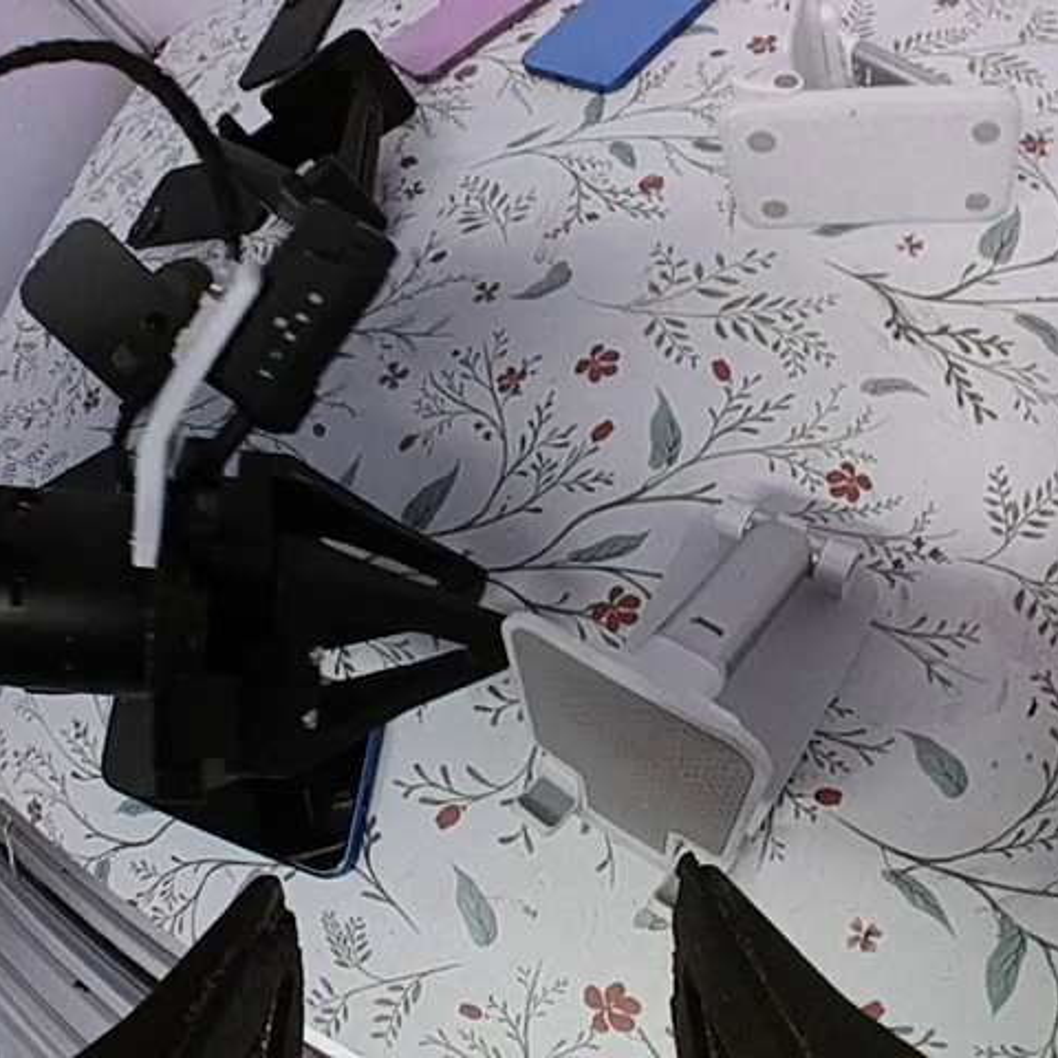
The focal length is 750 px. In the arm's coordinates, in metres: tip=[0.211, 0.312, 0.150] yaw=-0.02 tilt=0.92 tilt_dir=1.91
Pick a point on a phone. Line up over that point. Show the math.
Phone: pixel (607, 42)
Going straight down, the gripper lands at: (664, 857)
Offset right in the image ≈ 0.025 m (as if seen from straight overhead; perspective puts the point's pixel left of the landing spot)
Offset up in the image ≈ 0.373 m
Image right, in the arm's axes = (cos(yaw), sin(yaw)) = (cos(-0.02), sin(-0.02)) = (1.000, -0.020)
Image up, in the arm's axes = (-sin(yaw), cos(yaw)) = (0.020, 1.000)
Move = offset right × image right + offset up × image up = 0.025 × (1.000, -0.020) + 0.373 × (0.020, 1.000) = (0.032, 0.372) m
New position = tip + move = (0.211, 0.312) + (0.032, 0.372) = (0.243, 0.684) m
Length of the move = √(0.032² + 0.372²) = 0.373 m
Lined up to begin with (within 0.02 m)? 0.373 ≥ 0.02, so no
